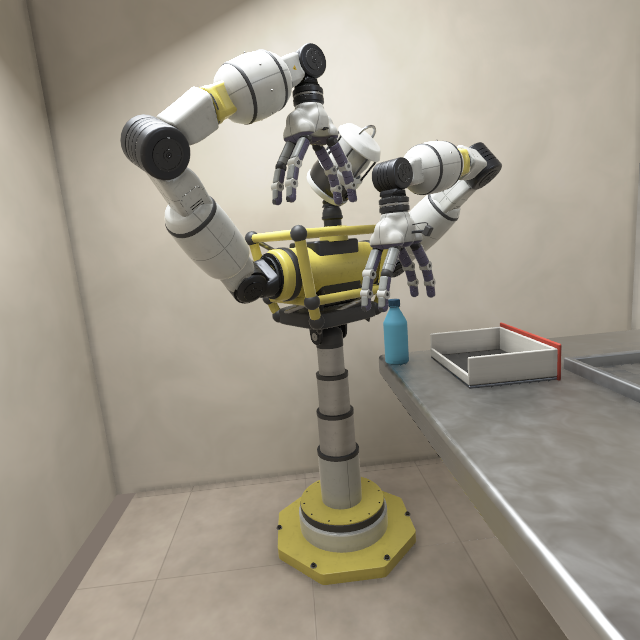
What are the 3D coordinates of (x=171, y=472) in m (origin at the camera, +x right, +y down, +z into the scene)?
(-0.785, 0.806, 2.254)

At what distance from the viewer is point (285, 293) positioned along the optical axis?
1417mm

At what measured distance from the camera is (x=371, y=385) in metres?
2.250

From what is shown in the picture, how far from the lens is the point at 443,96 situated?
2.024 m

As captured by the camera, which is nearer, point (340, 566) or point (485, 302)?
point (340, 566)

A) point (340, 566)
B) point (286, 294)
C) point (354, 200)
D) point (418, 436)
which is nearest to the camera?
point (354, 200)

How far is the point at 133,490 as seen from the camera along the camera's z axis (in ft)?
7.401

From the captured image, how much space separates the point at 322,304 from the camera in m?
1.455

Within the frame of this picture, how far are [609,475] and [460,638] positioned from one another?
3.293 feet

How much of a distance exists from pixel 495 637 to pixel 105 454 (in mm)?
1866

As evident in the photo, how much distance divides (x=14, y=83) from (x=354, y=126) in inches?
55.05

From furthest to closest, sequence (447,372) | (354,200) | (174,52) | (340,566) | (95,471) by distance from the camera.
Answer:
(95,471)
(174,52)
(340,566)
(354,200)
(447,372)

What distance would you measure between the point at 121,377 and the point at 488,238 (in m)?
1.981

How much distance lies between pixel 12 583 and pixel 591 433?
5.873 ft

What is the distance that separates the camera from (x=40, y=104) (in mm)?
1871

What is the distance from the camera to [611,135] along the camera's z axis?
2.113 meters

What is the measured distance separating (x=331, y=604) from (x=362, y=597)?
0.110 meters

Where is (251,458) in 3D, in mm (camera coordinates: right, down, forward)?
(-365, 738, 2272)

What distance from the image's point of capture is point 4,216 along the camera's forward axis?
1563mm

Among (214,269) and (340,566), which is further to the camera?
(340,566)

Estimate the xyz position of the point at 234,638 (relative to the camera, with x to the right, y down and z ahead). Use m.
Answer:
(-0.274, 1.020, 1.365)

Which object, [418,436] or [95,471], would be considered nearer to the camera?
[95,471]

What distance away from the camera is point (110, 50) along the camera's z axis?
189.0 centimetres
